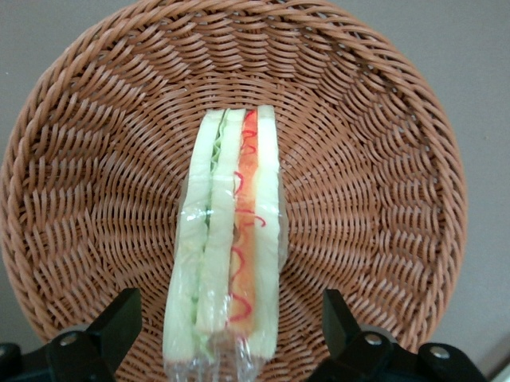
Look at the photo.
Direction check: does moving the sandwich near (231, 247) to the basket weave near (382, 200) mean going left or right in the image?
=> right
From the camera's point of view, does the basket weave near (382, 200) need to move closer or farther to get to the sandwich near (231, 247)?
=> closer
